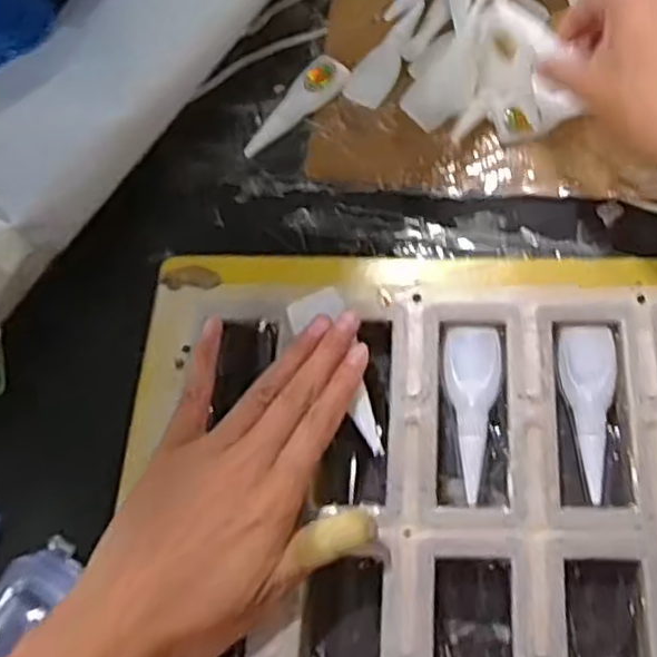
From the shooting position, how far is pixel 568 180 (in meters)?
0.450

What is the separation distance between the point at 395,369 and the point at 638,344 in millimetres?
131

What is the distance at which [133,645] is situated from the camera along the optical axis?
35.8cm

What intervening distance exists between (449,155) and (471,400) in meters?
0.160

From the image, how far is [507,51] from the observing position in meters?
0.409

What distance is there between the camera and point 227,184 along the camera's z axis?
1.608 ft

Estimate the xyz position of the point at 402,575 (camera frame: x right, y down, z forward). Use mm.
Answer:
(39, 113, 392)

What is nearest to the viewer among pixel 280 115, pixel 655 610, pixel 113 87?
pixel 655 610

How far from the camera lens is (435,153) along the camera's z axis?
0.472 metres

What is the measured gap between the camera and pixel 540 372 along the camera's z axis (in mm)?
399

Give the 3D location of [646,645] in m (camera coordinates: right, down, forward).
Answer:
(0.150, 0.143, 0.369)

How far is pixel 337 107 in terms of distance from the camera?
487 mm

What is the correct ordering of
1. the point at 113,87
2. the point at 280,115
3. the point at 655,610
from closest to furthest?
the point at 655,610, the point at 113,87, the point at 280,115

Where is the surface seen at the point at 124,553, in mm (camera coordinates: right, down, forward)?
(-83, 90, 372)

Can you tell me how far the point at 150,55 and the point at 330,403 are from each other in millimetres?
227

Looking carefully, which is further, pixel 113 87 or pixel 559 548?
pixel 113 87

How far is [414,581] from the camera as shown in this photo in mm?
391

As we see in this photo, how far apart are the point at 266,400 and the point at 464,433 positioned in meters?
0.103

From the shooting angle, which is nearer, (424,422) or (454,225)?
(424,422)

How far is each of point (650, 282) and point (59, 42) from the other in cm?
36.5

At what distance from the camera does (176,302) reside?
0.438 m

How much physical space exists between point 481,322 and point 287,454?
0.121 m
